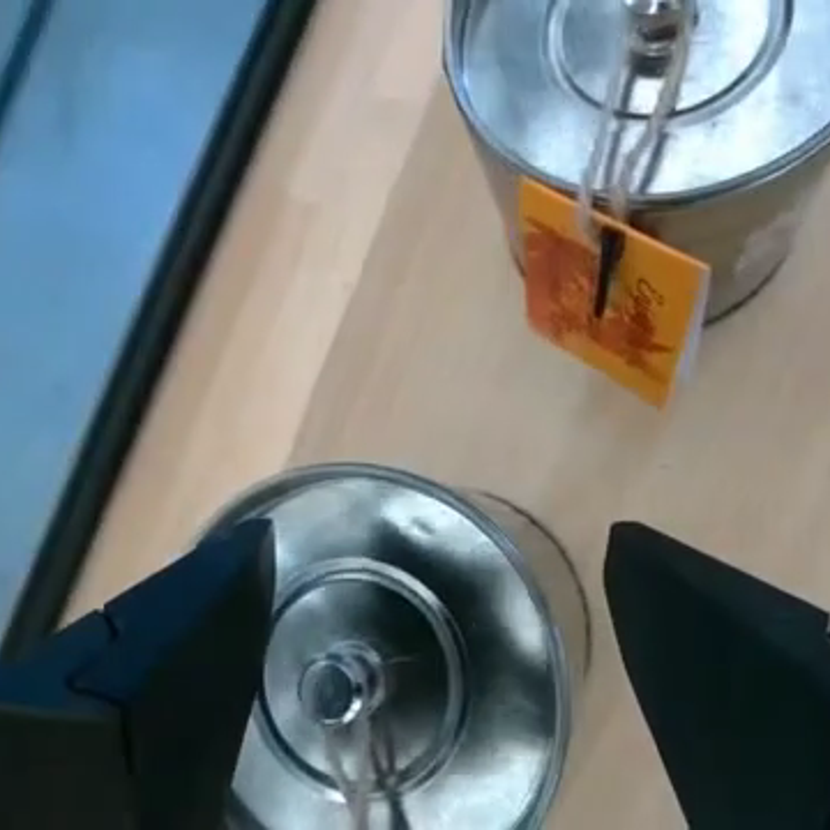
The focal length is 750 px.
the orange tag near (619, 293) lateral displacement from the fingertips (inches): 1.4 right
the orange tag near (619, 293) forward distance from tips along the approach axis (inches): 1.6
